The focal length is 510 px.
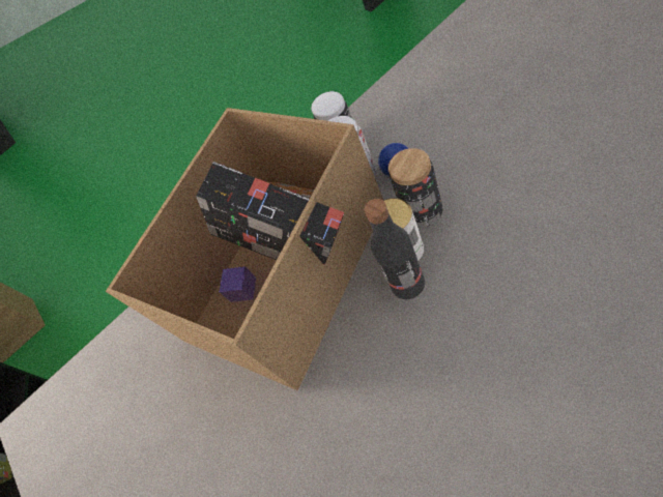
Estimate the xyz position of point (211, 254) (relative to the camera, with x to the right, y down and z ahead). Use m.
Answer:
(-0.225, 0.011, 0.958)

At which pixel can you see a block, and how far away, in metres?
[237,284], 0.921 metres

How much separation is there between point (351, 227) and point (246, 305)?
0.255 m

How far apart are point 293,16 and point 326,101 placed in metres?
2.004

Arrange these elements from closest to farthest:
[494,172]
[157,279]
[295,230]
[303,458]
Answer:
[295,230]
[303,458]
[157,279]
[494,172]

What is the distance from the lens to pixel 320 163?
92.6 cm

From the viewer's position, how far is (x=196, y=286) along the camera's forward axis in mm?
941

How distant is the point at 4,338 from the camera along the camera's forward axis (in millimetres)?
2047

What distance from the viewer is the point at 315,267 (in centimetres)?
79.1

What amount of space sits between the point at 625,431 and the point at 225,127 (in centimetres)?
77.3

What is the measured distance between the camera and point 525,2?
1.126 meters

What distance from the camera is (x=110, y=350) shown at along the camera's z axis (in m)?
1.001

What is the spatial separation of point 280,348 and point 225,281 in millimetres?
232

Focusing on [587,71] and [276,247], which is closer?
[276,247]

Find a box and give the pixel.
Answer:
(262,214)

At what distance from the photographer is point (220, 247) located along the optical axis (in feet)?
3.195

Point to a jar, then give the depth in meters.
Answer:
(416, 184), 0.813 meters

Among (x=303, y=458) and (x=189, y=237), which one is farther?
(x=189, y=237)

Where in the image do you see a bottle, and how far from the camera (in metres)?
(394,252), 0.734 metres

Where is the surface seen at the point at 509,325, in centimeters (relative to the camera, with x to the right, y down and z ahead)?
(27.3, 11.8, 78.0)

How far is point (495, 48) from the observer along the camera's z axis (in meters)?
1.085
